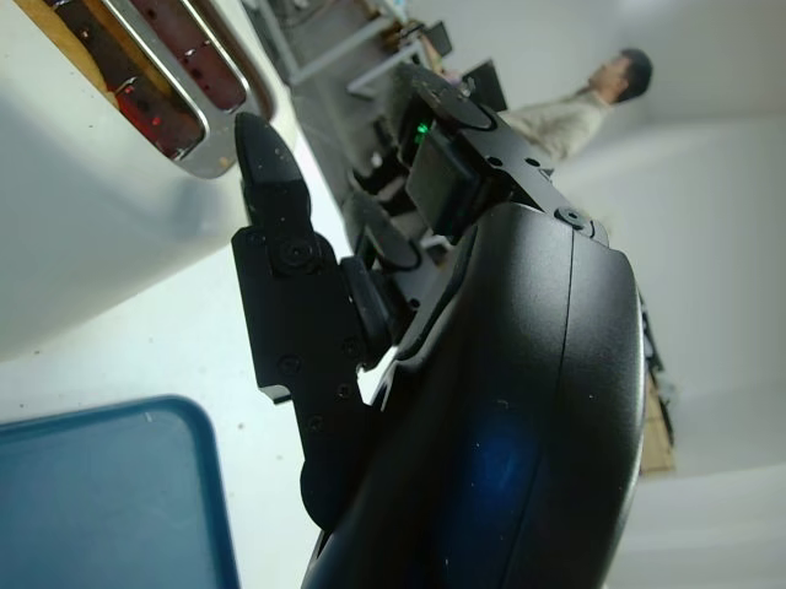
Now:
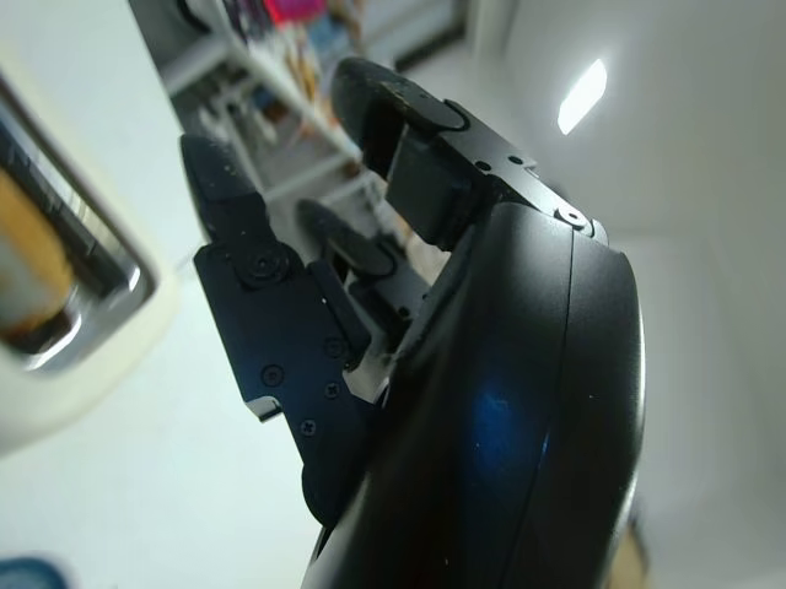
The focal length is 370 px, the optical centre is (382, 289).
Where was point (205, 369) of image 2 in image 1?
hidden
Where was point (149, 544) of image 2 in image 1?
[257, 397]
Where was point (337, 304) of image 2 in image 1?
on the gripper
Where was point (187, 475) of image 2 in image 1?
hidden
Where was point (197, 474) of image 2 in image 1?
hidden
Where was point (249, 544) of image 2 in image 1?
hidden
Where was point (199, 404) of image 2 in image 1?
hidden
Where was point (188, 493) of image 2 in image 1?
hidden
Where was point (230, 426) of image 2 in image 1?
hidden
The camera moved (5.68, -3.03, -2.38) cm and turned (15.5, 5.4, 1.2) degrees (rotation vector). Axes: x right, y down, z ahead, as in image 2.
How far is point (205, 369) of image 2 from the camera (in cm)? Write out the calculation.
Match in image 1: hidden, so can't triangulate
Estimated depth ≈ 43.3 cm
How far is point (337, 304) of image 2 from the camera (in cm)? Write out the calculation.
Match in image 1: it moves with the camera, so can't triangulate
Estimated depth ≈ 7.6 cm
